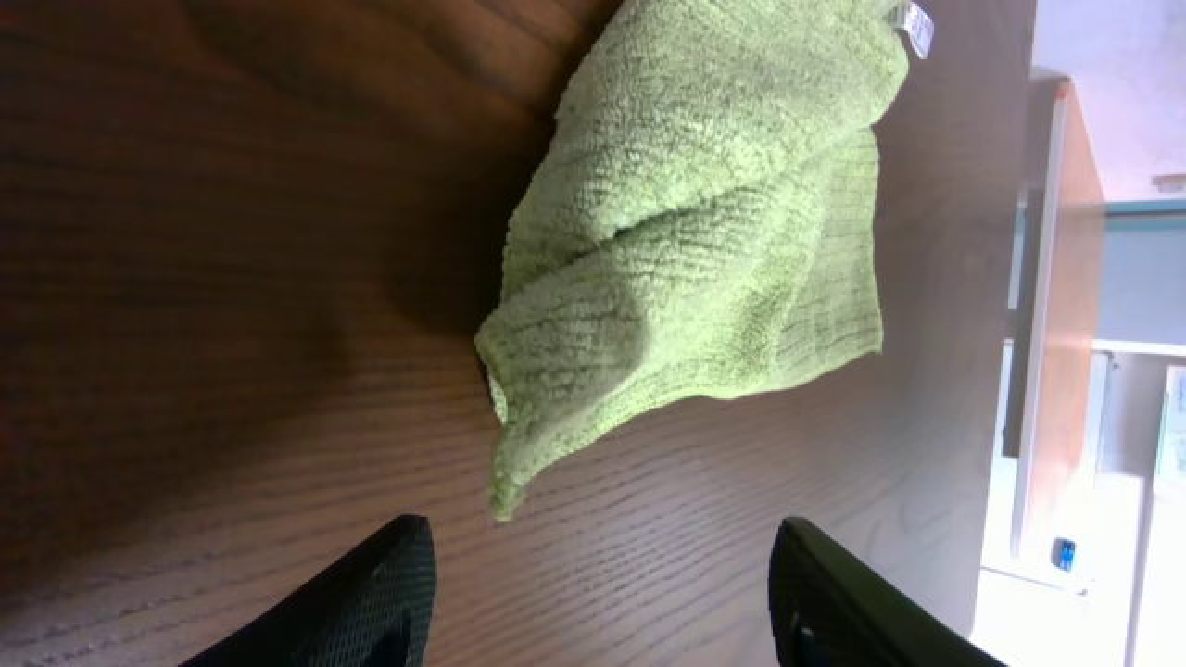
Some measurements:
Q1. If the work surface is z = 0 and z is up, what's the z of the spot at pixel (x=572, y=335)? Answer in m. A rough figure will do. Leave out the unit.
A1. 0.04

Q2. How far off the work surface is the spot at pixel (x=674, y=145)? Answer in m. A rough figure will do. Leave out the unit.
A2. 0.04

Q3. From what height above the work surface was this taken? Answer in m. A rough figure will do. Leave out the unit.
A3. 0.12

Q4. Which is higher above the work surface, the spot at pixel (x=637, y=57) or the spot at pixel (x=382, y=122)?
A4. spot at pixel (x=637, y=57)

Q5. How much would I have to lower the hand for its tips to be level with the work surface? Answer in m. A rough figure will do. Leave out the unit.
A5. 0.06

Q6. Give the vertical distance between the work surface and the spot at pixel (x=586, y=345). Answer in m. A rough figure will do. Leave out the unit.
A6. 0.04

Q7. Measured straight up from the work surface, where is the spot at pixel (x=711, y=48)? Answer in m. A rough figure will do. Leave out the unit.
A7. 0.03

